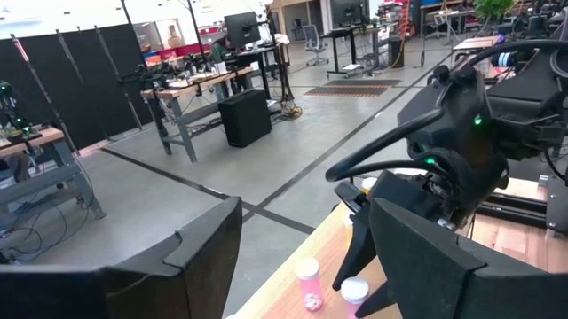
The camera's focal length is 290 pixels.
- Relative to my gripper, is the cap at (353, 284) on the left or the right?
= right
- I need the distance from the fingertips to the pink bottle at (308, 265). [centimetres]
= 23.0
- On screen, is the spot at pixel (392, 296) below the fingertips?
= yes
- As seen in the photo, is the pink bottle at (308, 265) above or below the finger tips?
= below
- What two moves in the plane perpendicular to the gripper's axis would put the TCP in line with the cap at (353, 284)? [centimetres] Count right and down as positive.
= 5.6, 15.5
